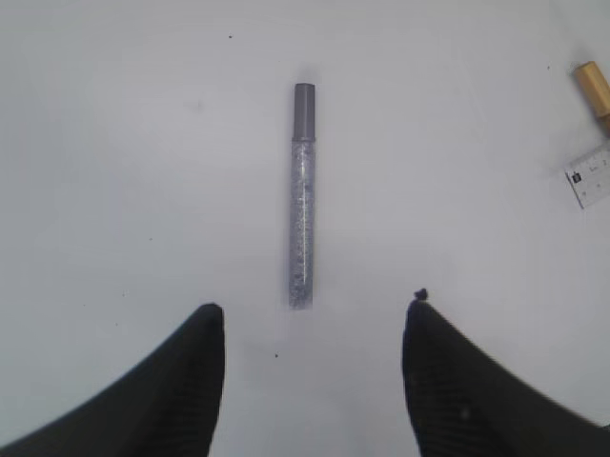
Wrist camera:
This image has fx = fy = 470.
> Is the robot's tool lined up with the silver glitter pen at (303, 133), allowing 0.94 centimeters of error? Answer yes or no.
no
> Tell me whether the jaws would still fall short of the silver glitter pen once pushed 6.6 centimeters along their axis. Answer yes or no.
yes
